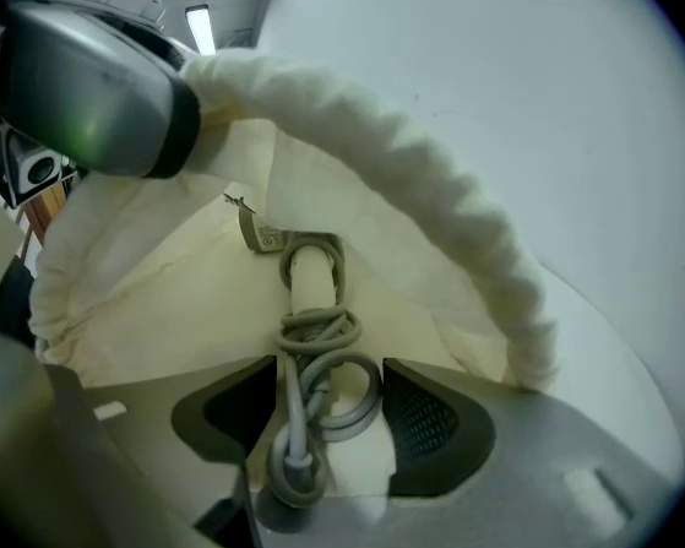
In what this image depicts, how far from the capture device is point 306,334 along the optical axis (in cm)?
9.2

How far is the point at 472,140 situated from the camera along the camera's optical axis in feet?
0.763

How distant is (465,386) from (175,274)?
30.5cm

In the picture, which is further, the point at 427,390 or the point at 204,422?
the point at 427,390

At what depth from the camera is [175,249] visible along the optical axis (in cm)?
23.3

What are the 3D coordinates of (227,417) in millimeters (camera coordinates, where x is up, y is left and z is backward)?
(-51, 40, -49)

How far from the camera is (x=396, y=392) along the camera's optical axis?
74 mm

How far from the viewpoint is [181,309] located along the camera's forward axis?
0.157m

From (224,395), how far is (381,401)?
77 mm

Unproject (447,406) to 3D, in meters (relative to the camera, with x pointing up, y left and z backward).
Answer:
(-0.041, -0.033, -0.046)

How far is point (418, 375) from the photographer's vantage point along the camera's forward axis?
0.220 feet

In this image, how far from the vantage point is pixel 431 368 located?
7.3 cm

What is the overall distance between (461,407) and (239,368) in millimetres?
84

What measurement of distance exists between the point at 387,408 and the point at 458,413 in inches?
1.98

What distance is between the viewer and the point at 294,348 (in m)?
0.084
